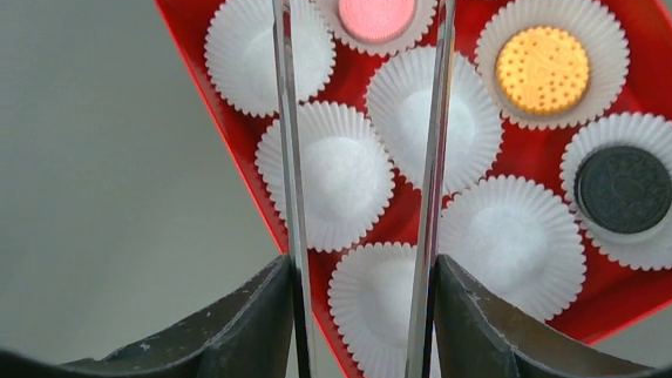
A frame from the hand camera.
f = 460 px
**Question:** If a tool must reach the paper cup at pixel 241,63 from the side facing the orange cookie at pixel 543,62, is that left or right, from the camera's view?
A: right
B: left
**Answer:** A: right

**Question:** If this image were shown on a transparent display and viewed from its front, is the paper cup at pixel 241,63 to the left or right of the orange cookie at pixel 543,62?
A: left
B: right
**Answer:** A: left

